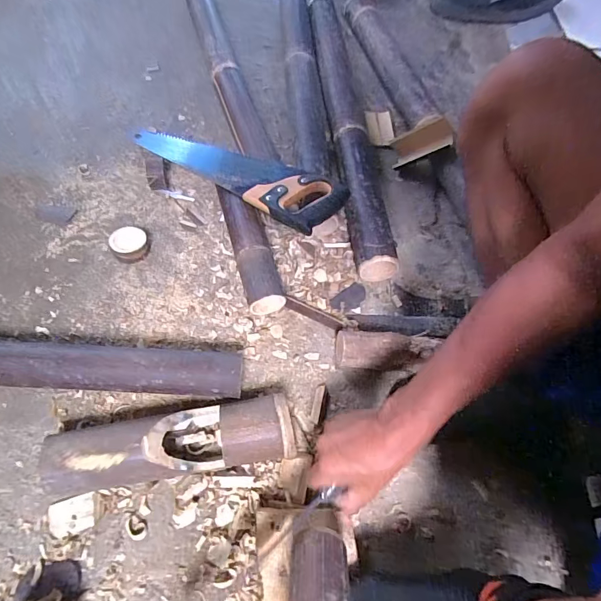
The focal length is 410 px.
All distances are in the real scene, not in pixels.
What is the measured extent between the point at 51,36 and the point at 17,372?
89.7cm

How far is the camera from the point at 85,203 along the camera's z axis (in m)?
0.719

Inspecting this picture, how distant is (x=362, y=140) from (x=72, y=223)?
21.39 inches

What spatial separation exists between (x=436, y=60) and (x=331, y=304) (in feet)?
2.299

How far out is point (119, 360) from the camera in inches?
20.64

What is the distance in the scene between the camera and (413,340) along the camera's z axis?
589 millimetres

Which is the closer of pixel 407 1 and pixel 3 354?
pixel 3 354

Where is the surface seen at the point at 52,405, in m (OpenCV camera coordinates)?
(-0.350, 0.148, 0.542)

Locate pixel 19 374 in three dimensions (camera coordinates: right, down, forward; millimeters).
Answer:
(-373, 98, 505)

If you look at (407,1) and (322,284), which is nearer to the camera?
(322,284)

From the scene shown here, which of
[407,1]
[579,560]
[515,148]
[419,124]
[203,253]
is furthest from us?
[407,1]

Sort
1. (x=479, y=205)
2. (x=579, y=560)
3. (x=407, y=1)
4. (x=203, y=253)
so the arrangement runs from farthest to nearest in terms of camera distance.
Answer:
(x=407, y=1), (x=203, y=253), (x=579, y=560), (x=479, y=205)

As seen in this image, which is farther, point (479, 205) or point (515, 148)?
point (479, 205)

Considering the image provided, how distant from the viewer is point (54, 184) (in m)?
0.731

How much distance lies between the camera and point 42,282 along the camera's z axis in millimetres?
630

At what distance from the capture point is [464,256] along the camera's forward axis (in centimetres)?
73.3

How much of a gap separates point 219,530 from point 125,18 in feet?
3.730

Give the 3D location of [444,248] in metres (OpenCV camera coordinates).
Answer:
(0.247, -0.091, 0.743)

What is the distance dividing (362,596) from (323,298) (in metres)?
0.389

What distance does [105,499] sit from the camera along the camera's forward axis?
0.497m

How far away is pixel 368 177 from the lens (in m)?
0.718

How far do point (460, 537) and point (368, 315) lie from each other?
0.314 meters

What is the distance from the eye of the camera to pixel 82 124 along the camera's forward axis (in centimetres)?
80.5
